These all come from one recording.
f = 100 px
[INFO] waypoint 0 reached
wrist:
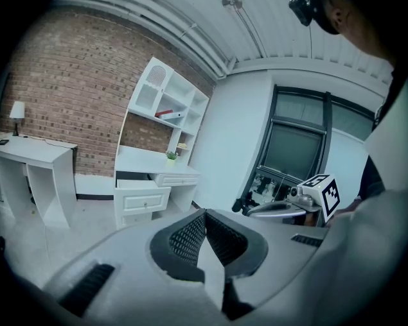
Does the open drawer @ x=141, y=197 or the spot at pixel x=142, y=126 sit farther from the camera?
spot at pixel x=142, y=126

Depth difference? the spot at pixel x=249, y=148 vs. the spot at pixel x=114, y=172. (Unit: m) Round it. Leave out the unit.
0.63

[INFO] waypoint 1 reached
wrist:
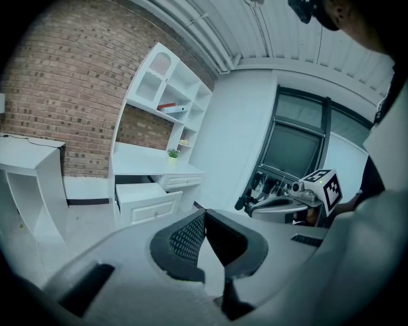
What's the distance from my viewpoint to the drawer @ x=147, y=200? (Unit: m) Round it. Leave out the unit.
0.45

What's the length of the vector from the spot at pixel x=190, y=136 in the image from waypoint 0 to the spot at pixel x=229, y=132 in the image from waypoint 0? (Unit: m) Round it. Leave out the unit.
0.64

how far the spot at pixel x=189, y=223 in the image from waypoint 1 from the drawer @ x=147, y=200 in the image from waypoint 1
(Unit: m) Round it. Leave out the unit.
0.50

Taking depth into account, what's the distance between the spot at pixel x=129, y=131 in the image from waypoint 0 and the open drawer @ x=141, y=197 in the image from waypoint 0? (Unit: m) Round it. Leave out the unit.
0.99

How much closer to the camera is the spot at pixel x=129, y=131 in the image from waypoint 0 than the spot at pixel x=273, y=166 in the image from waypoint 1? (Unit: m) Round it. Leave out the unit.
0.28

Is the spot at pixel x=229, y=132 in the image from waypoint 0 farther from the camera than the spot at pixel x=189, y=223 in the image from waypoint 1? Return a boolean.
True

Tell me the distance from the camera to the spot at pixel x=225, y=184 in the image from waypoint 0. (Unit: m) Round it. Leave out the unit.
1.40

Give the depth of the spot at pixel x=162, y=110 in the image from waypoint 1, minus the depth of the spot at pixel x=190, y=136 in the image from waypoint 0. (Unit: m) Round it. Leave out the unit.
-0.63

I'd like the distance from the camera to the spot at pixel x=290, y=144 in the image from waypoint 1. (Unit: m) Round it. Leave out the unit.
1.19

